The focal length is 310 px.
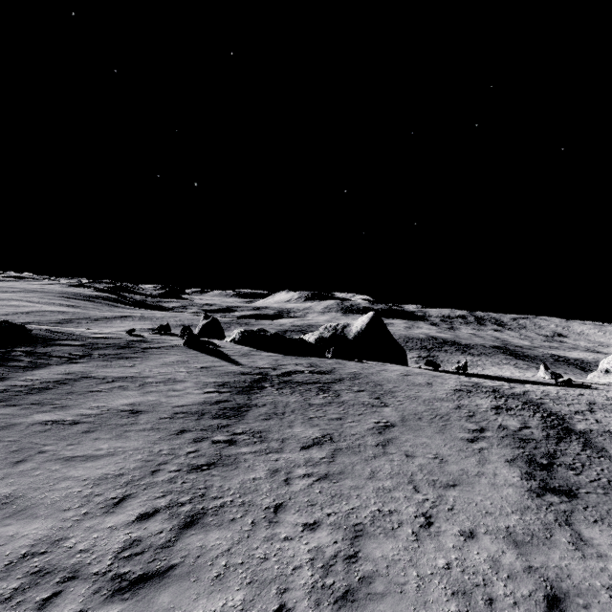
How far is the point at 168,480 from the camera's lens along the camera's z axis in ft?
30.0

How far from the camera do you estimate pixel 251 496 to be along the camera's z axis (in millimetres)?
8734

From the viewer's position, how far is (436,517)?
8500 millimetres

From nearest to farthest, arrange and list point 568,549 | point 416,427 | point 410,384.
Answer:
point 568,549 < point 416,427 < point 410,384

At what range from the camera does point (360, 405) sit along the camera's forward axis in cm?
1731

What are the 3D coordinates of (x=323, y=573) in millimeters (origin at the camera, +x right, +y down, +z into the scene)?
(372, 5626, 6441)

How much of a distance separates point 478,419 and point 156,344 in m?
24.8

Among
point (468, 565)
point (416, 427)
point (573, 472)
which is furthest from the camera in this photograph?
point (416, 427)

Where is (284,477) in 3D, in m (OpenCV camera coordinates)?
(-0.69, 5.50, 9.80)

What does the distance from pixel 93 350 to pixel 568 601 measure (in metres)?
26.8

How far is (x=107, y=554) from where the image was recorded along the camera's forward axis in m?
6.46

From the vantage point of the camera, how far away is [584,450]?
45.7 feet

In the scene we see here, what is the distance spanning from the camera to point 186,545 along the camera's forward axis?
6.86 metres

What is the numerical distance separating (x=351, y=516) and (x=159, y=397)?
37.8ft

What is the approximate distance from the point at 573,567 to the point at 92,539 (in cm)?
1104

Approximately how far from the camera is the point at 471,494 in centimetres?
974

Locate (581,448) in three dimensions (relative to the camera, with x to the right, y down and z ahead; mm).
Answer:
(12728, 6595, 14117)

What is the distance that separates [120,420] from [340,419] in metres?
9.80

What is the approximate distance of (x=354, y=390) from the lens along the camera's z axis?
20.1 m

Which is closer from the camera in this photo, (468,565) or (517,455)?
(468,565)

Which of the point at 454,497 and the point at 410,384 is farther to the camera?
the point at 410,384

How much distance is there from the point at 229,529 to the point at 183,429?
595 cm

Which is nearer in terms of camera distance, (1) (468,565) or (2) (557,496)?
(1) (468,565)
